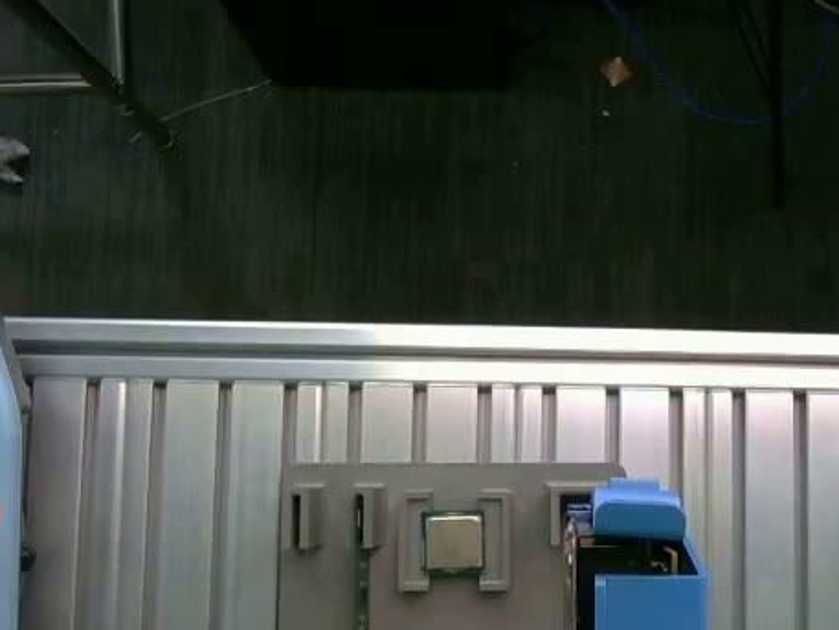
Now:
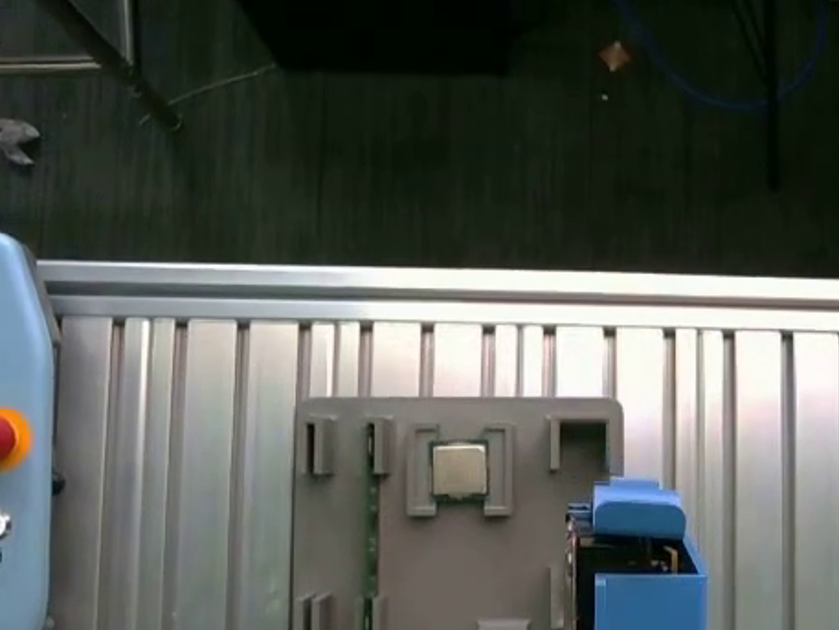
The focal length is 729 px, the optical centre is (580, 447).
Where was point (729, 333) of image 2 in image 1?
[739, 392]
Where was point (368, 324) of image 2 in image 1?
[357, 384]
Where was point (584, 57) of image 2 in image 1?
[585, 72]
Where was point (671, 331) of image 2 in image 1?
[677, 391]
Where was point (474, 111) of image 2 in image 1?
[472, 127]
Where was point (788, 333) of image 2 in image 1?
[801, 392]
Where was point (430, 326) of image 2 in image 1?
[423, 385]
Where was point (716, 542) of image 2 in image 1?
[725, 615]
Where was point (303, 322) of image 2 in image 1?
[289, 382]
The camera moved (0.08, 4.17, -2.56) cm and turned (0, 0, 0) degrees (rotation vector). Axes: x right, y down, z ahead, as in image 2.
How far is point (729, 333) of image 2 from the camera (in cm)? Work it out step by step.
In image 1: (739, 392)
Lens distortion: small
Corrected for the turn = (739, 392) rotated by (0, 0, 0) degrees = (739, 392)
Shift in y = 392 - 333 = 59 px
Pixels from centre = 392 - 447 = -55 px
Depth = (focal length × move down - pixels from centre × move ahead) / shift = (729 × 4.17 - (-55) × (-2.56)) / 59 = (3039.93 - 140.8) / 59 = 2899.13 / 59 = 49.1 cm
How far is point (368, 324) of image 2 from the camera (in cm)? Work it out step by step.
In image 1: (357, 384)
Lens distortion: small
Corrected for the turn = (357, 384) rotated by (0, 0, 0) degrees = (357, 384)
Shift in y = 384 - 324 = 60 px
Pixels from centre = 384 - 447 = -63 px
Depth = (focal length × move down - pixels from centre × move ahead) / shift = (729 × 4.17 - (-63) × (-2.56)) / 60 = (3039.93 - 161.28) / 60 = 2878.65 / 60 = 48.0 cm
